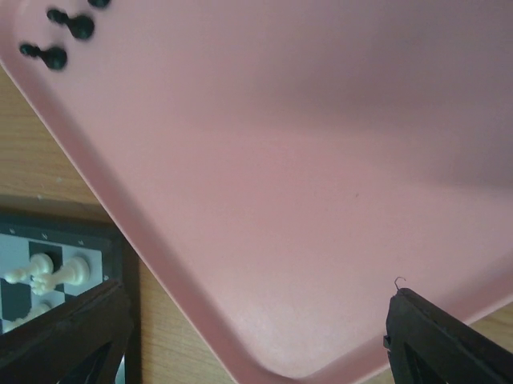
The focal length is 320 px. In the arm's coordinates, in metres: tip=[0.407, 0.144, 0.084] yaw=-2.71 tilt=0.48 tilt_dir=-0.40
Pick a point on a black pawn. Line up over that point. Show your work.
Black pawn: pixel (54, 56)
Going straight down, the gripper lands at: (306, 245)
Offset right in the image ≈ -0.159 m
Offset up in the image ≈ 0.107 m
Image right, in the arm's axes = (cos(yaw), sin(yaw)) = (cos(-2.71), sin(-2.71)) = (-0.908, -0.418)
Image up, in the arm's axes = (-sin(yaw), cos(yaw)) = (0.418, -0.908)
Move = offset right · image right + offset up · image up = -0.159 · (-0.908, -0.418) + 0.107 · (0.418, -0.908) = (0.189, -0.031) m
Goal = tip + move = (0.407, 0.144) + (0.189, -0.031) = (0.596, 0.113) m
Length of the move = √(0.189² + (-0.031)²) = 0.192 m
Already lined up (within 0.02 m)? 0.192 ≥ 0.02, so no
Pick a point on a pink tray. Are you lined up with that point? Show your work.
Pink tray: pixel (291, 155)
Going straight down, the gripper lands at: (306, 245)
Offset right in the image ≈ -0.009 m
Offset up in the image ≈ 0.046 m
Image right, in the arm's axes = (cos(yaw), sin(yaw)) = (cos(-2.71), sin(-2.71)) = (-0.908, -0.418)
Image up, in the arm's axes = (-sin(yaw), cos(yaw)) = (0.418, -0.908)
Move = offset right · image right + offset up · image up = -0.009 · (-0.908, -0.418) + 0.046 · (0.418, -0.908) = (0.027, -0.038) m
Goal = tip + move = (0.407, 0.144) + (0.027, -0.038) = (0.434, 0.106) m
Length of the move = √(0.027² + (-0.038)²) = 0.047 m
Lined up (within 0.02 m)? 0.047 ≥ 0.02, so no
